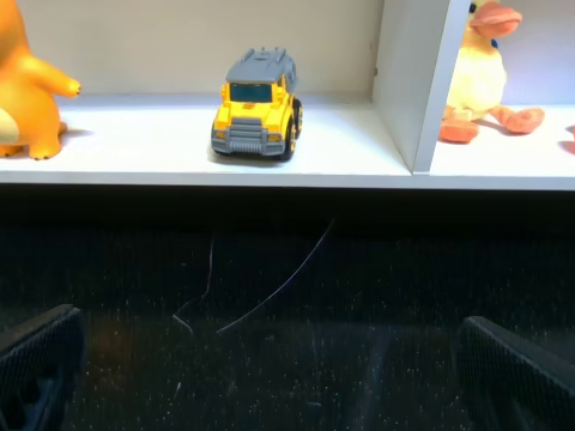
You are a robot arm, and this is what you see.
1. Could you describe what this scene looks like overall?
A pale shelf with an upright divider holds several toys, including a toy vehicle, an orange figure at the left edge and a soft duck-like toy on the right. Below the shelf is a dark, speckled surface with some pale, thin curved marks. Dark ribbed gripper fingers poke in at the lower left and lower right.
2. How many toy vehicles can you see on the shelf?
Just one.
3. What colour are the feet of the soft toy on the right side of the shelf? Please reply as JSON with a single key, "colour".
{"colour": "orange"}
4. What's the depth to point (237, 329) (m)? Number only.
0.285
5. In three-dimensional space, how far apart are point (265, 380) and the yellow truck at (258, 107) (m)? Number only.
0.196
